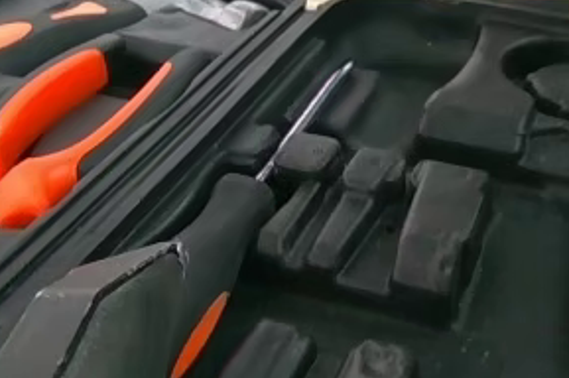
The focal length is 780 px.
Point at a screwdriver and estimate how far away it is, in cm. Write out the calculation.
Location: (211, 247)
Opposite edges: (210, 195), (264, 223)
Size in pixels = sqrt((264 - 210)^2 + (223 - 195)^2) = 61 px
True size ≈ 1.7 cm
Distance from the camera = focal length * true size / size in pixels = 780 * 1.7 / 61 = 21.7 cm
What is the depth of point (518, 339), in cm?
20.2
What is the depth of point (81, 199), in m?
0.202
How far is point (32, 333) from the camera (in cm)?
7.1
